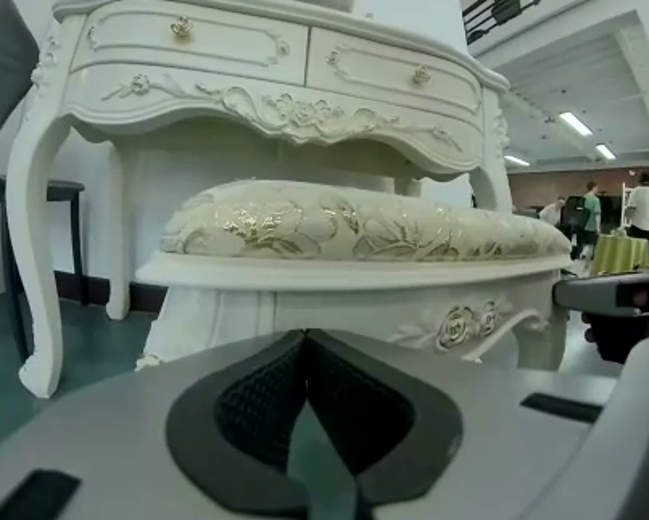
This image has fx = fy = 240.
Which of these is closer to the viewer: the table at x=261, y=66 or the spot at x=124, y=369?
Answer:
The table at x=261, y=66
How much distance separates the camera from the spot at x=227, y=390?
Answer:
67 millimeters
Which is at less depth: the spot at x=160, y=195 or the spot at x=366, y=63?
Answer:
The spot at x=366, y=63
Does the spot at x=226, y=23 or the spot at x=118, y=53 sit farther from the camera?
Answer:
The spot at x=226, y=23
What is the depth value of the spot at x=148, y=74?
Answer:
226 millimeters
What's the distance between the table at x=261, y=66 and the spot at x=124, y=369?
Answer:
702 millimeters
